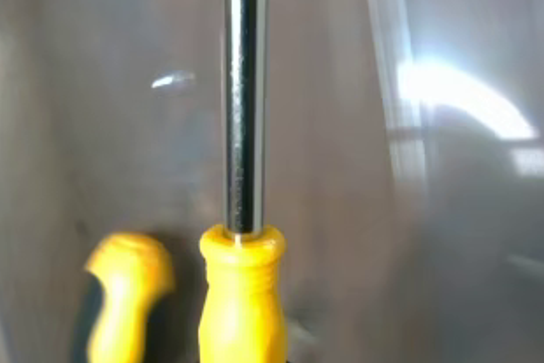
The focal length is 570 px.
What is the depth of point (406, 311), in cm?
21.7
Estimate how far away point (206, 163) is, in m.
0.202
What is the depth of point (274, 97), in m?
0.200
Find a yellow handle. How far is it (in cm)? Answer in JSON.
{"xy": [244, 342], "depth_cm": 7.6}
